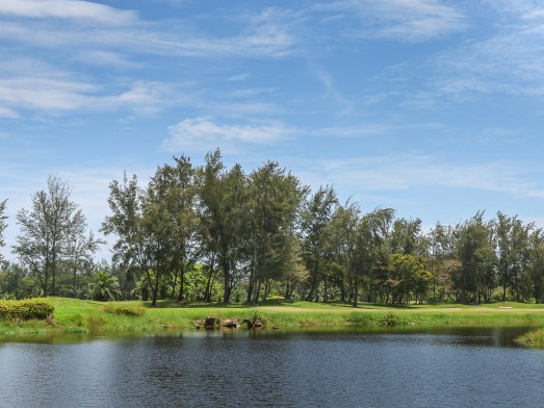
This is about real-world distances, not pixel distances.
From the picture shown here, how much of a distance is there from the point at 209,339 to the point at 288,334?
10300 millimetres

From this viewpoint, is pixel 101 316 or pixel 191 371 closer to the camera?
pixel 191 371

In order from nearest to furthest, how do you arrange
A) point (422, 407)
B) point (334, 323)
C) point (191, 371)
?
point (422, 407) < point (191, 371) < point (334, 323)

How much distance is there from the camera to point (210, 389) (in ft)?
90.0

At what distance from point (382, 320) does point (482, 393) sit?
51.4 metres

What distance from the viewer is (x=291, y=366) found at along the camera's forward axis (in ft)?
117

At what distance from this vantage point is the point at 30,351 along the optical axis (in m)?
42.3

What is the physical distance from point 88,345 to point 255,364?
17.0 m

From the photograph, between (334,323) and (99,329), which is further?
(334,323)

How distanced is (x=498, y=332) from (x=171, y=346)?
3646 cm

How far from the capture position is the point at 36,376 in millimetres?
31045

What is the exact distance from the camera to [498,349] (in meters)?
45.7

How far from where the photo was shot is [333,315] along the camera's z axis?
7766 centimetres

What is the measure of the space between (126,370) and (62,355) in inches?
344

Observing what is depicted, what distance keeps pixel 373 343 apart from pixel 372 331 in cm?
1534

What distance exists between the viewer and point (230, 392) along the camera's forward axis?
87.2 ft

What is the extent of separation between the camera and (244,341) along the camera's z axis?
5163cm

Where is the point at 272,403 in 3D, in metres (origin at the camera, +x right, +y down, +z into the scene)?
(0.01, 7.99, 24.10)

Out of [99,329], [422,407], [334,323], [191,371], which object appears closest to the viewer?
[422,407]

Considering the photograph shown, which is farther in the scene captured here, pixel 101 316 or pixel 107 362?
pixel 101 316

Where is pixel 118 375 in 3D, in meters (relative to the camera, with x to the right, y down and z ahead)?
(-7.87, 8.83, 31.64)

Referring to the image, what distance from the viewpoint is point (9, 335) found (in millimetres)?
53580

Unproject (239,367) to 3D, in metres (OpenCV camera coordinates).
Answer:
(-1.83, 9.45, 34.93)
